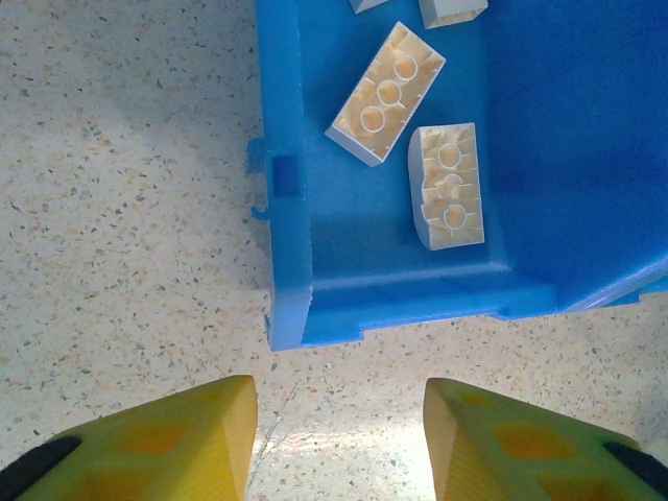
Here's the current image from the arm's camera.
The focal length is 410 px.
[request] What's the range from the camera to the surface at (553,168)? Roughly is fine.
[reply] 178 millimeters.
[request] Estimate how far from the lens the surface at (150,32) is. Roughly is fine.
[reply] 199 millimeters.
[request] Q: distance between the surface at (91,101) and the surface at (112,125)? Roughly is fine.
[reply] 14 millimeters.
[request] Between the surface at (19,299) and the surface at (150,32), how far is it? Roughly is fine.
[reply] 145 millimeters.
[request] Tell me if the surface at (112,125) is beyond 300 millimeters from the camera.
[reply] No.
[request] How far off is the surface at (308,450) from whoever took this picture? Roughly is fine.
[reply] 232 millimeters.
